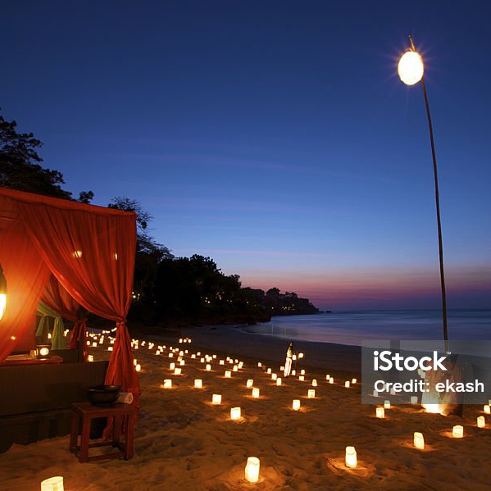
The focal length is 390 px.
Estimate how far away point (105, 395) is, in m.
3.939
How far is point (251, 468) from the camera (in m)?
3.498
